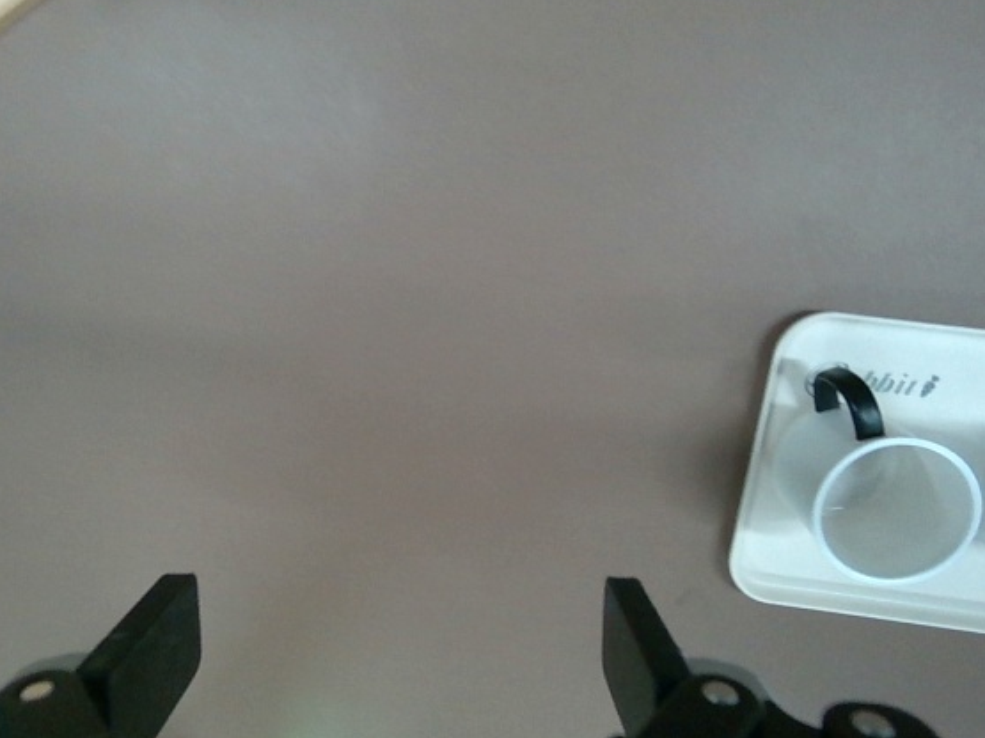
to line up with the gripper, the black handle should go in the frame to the left.
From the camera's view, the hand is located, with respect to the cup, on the left.
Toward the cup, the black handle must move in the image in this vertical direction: down.
